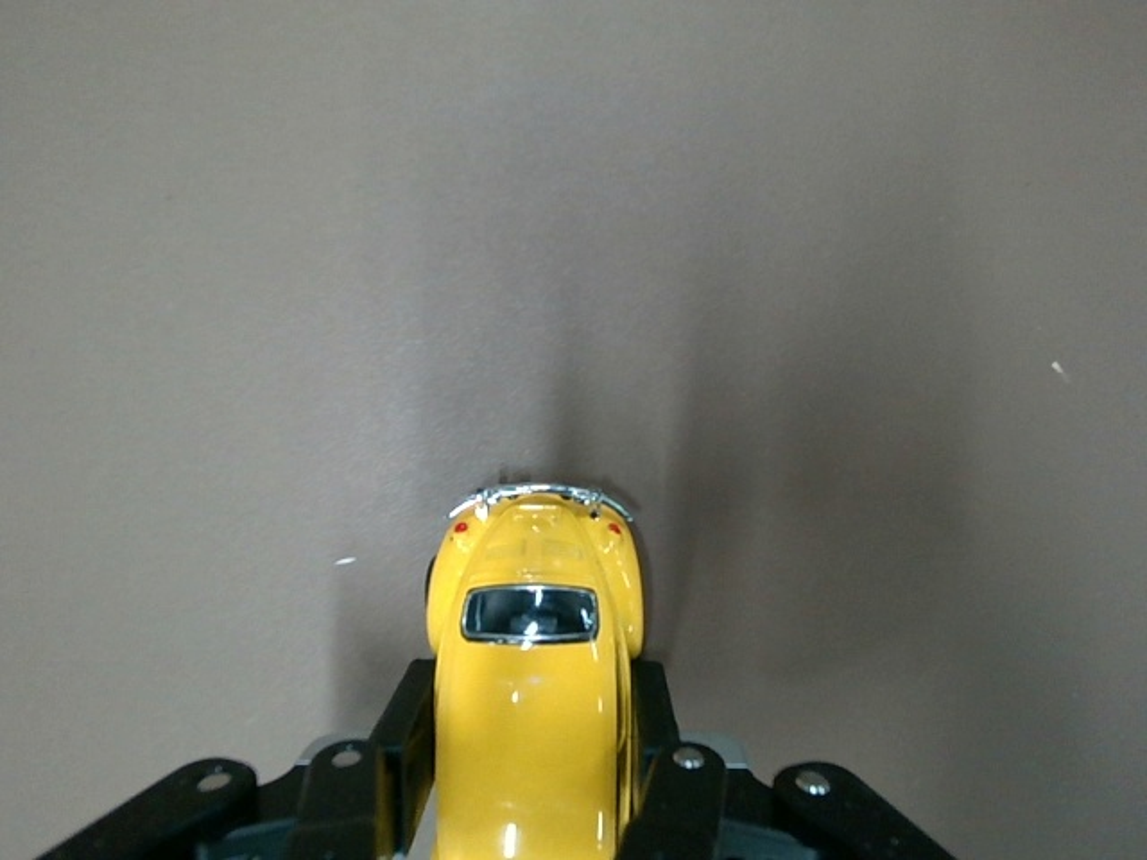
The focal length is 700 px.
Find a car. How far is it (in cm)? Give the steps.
Position in the image: (534, 613)
Edge pixels: (436, 671), (629, 671)
Span in pixels = 629 - 436 = 193 px
Physical span ≈ 3.9 cm
Depth = focal length * physical span / span in pixels = 700 * 3.9 / 193 = 14.1 cm
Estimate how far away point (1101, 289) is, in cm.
16.3
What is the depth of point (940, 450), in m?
0.165
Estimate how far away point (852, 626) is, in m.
0.165
